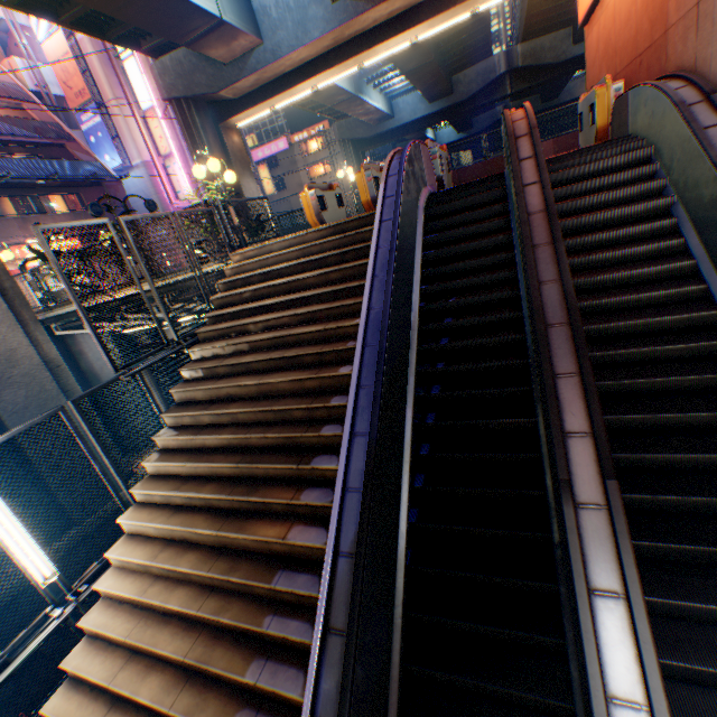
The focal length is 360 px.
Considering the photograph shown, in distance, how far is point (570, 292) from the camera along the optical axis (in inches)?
141

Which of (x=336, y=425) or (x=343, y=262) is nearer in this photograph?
(x=336, y=425)

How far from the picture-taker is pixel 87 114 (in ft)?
92.2

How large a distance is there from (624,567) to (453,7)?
18.6 m

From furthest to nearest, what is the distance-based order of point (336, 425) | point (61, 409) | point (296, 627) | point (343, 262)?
point (343, 262)
point (61, 409)
point (336, 425)
point (296, 627)

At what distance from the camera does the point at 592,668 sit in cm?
224

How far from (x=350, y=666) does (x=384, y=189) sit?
600 cm

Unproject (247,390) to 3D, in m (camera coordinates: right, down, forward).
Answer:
(-1.81, 0.52, 5.83)

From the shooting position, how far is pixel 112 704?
13.8 ft

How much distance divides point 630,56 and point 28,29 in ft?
137

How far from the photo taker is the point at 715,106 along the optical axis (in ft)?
14.0

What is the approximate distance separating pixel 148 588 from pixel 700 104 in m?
9.34

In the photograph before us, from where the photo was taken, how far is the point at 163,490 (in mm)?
5375

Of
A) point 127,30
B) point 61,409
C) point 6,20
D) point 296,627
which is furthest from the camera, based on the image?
point 6,20

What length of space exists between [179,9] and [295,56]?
15.8 ft

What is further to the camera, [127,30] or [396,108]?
[396,108]

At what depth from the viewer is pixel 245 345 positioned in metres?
6.39

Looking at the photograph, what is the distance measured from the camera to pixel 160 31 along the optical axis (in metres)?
12.5

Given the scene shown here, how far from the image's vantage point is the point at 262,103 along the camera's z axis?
1734cm

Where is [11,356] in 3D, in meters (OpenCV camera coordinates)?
(-9.58, -0.05, 9.91)

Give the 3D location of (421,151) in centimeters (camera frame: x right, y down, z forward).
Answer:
(131, -428, 743)

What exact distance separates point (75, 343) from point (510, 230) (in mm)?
14844
